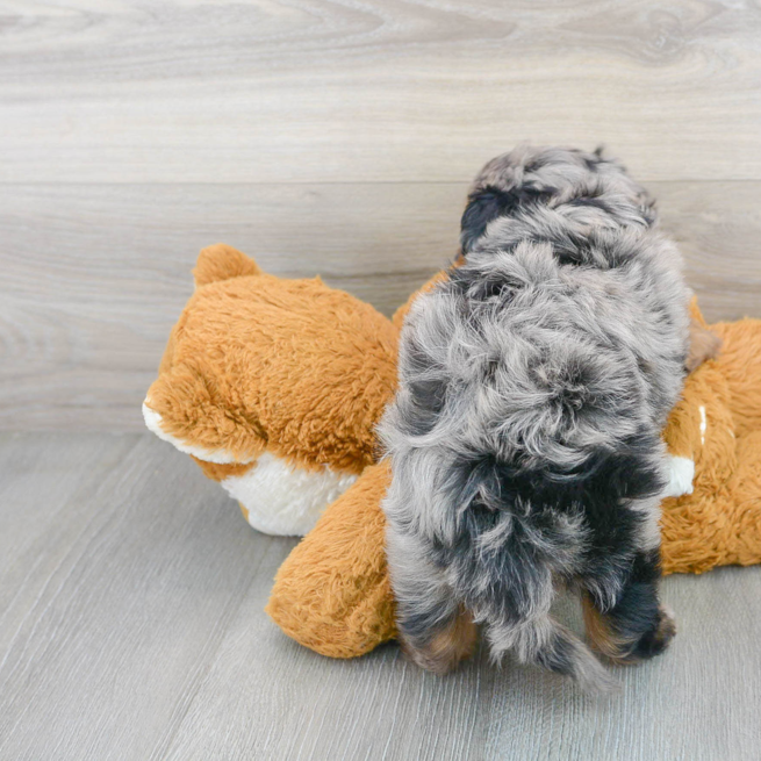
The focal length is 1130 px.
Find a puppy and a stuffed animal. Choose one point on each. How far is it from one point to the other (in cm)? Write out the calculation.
Puppy: pixel (538, 421), depth ~ 57.2 cm
Stuffed animal: pixel (730, 442), depth ~ 71.7 cm
Difference in the image plane ~ 12.4 cm
Depth difference = 71.7 - 57.2 = 14.5 cm
Total distance = sqrt(difference in the image plane**2 + depth difference**2) = sqrt(12.4**2 + 14.5**2) = 19.1 cm
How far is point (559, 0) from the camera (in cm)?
74.8
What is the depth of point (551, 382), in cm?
57.9
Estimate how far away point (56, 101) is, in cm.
79.2
